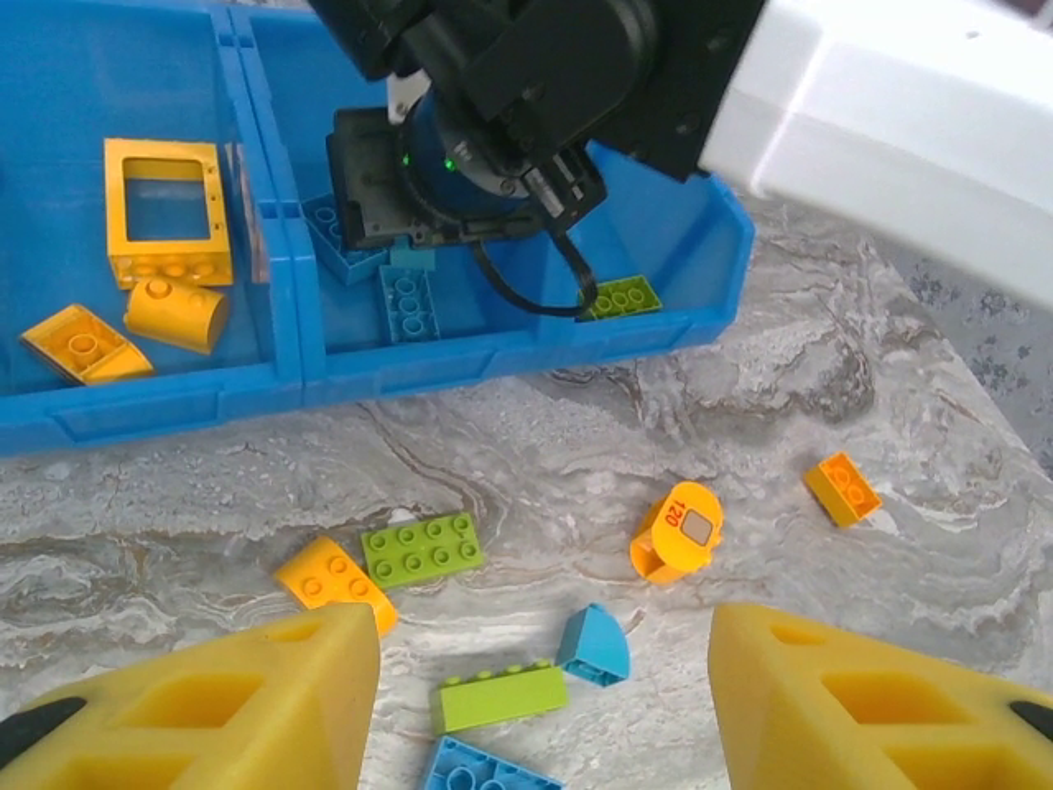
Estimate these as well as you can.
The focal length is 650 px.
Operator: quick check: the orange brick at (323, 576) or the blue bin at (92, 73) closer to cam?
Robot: The orange brick
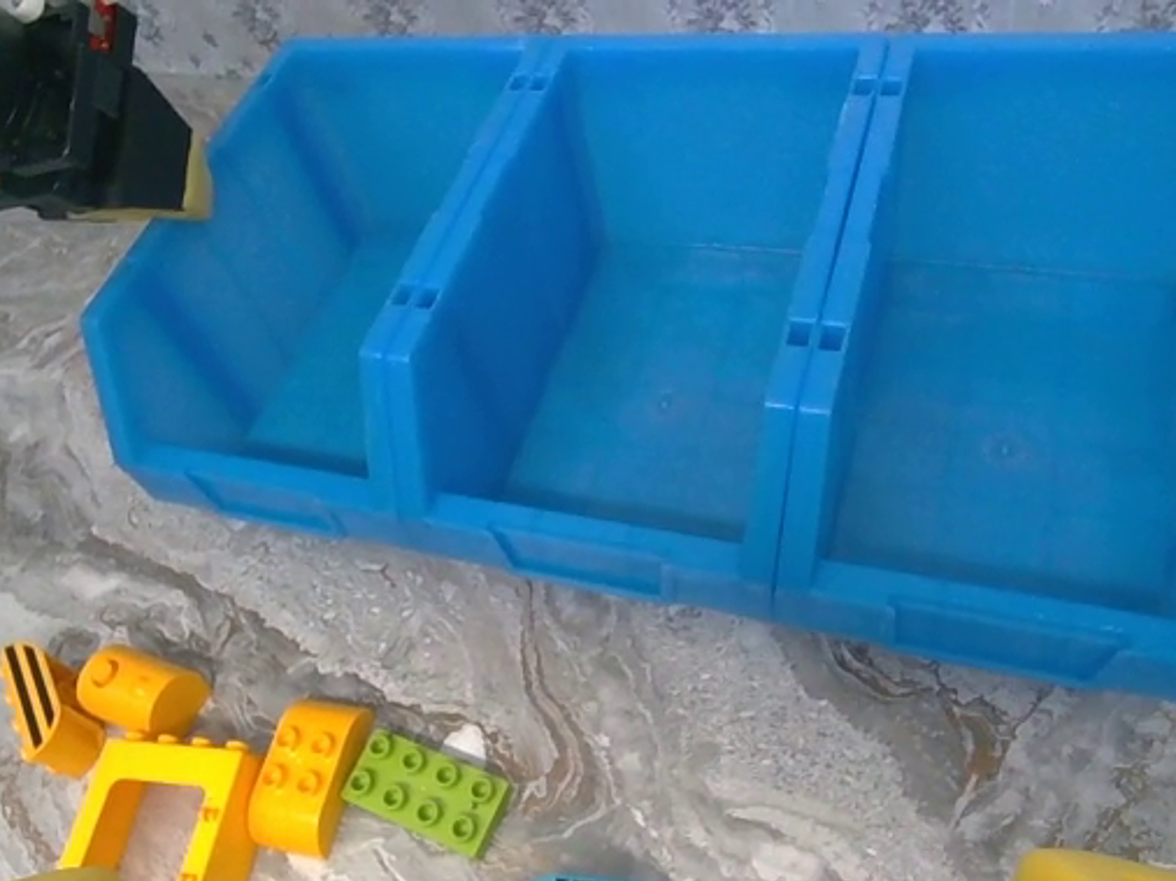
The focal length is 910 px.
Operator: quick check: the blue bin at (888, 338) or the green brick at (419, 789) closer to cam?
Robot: The green brick
